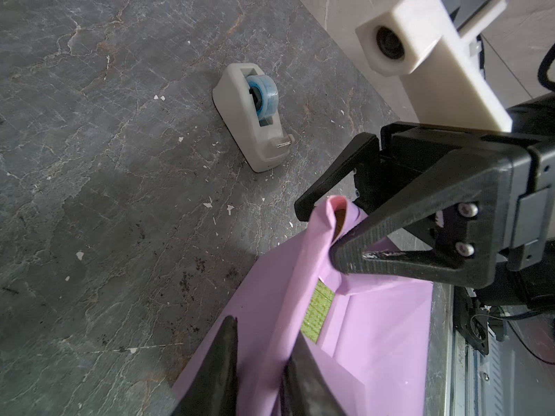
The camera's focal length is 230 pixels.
The distance of the surface at (455, 266) from the surface at (473, 20) is about 0.109 meters.
The distance of the surface at (329, 277) from the surface at (505, 385) is about 0.489 meters.
The distance of the surface at (530, 304) from the surface at (237, 90) is about 0.505 meters.
The surface at (329, 277) has a depth from the camera of 0.124 meters.
